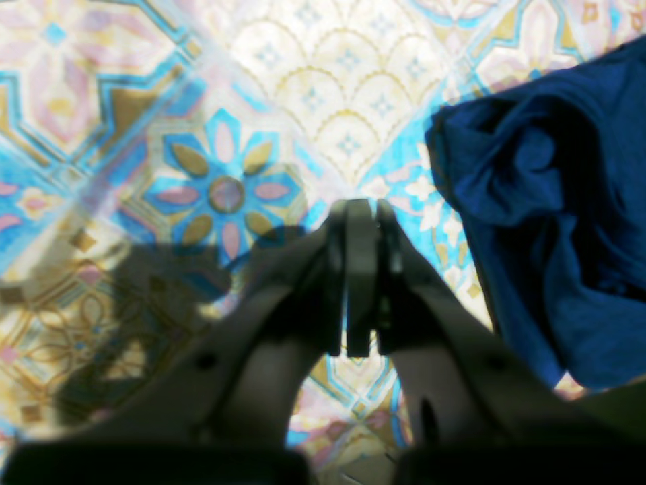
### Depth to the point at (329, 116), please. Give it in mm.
186 millimetres

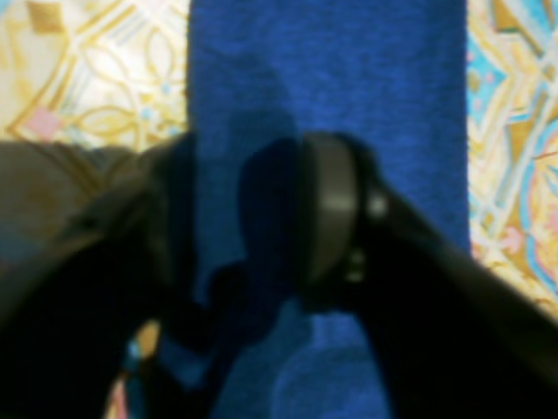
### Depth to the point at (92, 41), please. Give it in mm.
98 millimetres

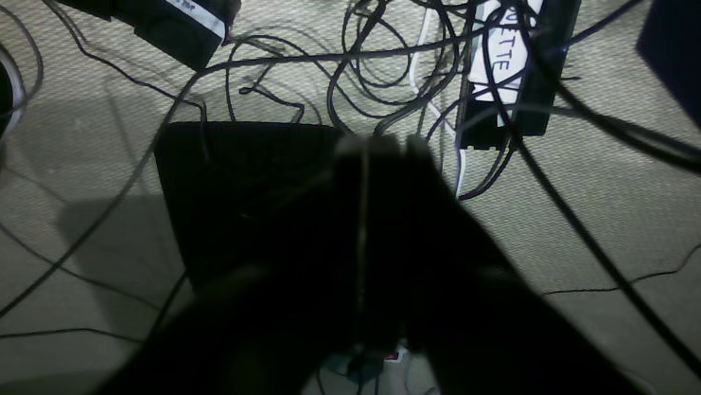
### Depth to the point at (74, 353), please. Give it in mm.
1135 millimetres

